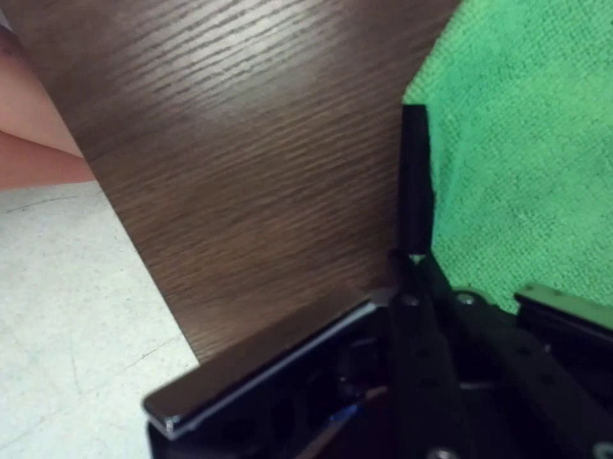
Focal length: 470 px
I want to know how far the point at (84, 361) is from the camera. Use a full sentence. The distance between the camera and the point at (84, 361) comes out to 1111 millimeters.
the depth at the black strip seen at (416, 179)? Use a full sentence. By my estimate, the black strip seen at (416, 179) is 161 millimeters from the camera.
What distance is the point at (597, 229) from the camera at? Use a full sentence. By my estimate, the point at (597, 229) is 185 millimeters from the camera.
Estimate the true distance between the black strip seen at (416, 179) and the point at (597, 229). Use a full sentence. The 3D distance between the black strip seen at (416, 179) and the point at (597, 229) comes to 86 millimeters.
